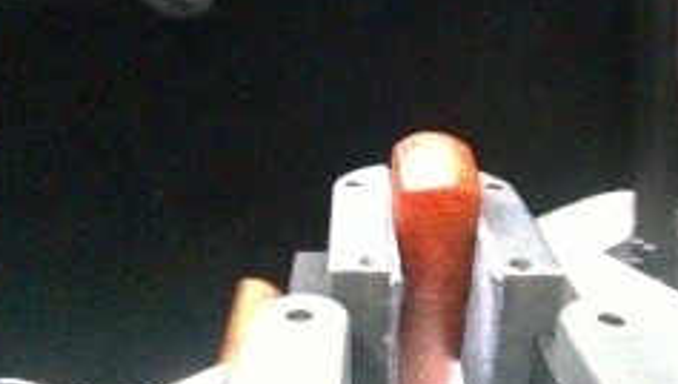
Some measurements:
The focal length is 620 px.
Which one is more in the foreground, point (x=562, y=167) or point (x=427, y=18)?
Point (x=427, y=18) sits closer.

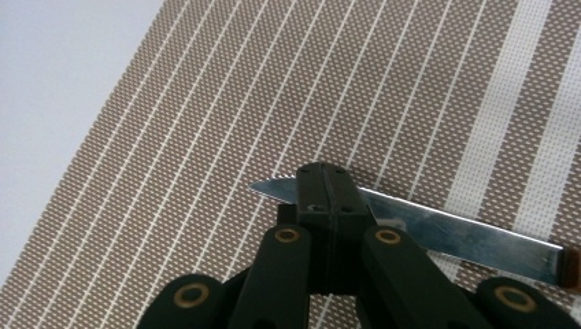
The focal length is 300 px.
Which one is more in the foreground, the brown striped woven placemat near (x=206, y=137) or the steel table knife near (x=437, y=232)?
The steel table knife sits closer.

